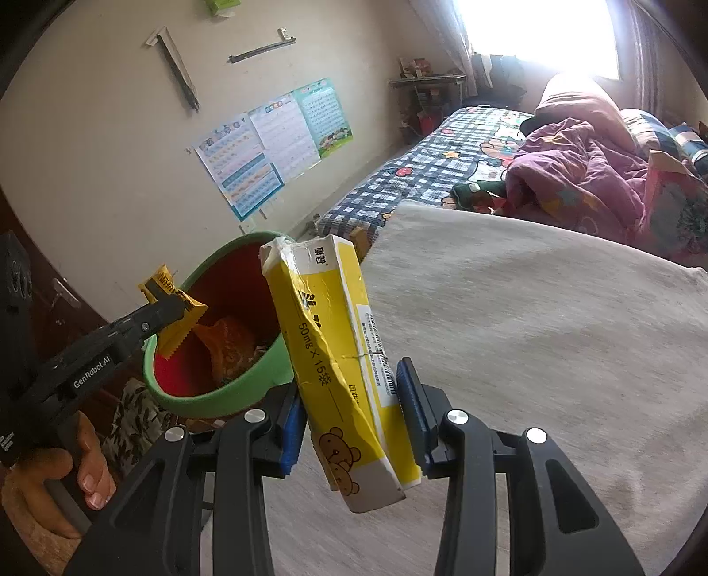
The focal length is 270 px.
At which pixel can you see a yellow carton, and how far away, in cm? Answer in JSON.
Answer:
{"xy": [336, 355], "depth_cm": 9.5}

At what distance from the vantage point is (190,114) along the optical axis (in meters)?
1.00

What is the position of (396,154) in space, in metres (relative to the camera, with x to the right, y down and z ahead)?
(0.422, -1.437, 2.416)

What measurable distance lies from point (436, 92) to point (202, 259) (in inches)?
101.53

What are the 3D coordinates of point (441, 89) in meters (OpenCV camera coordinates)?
(0.864, -2.062, 1.993)

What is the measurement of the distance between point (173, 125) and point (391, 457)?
1607 mm

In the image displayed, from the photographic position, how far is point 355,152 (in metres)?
2.03

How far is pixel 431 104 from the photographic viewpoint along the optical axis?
2.16 meters

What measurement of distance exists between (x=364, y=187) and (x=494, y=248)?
92.3 cm

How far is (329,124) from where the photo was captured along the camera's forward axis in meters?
1.73

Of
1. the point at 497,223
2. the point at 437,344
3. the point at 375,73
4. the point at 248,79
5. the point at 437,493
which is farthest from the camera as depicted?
the point at 375,73

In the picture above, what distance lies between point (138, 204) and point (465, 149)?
168.5 cm

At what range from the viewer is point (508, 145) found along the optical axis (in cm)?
107.7

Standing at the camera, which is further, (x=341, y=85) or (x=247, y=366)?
(x=341, y=85)

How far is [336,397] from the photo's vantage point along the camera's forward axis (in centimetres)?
8.6

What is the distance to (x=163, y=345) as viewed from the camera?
16.7 cm

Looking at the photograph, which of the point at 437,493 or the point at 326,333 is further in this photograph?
the point at 437,493

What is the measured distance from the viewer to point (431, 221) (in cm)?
32.7
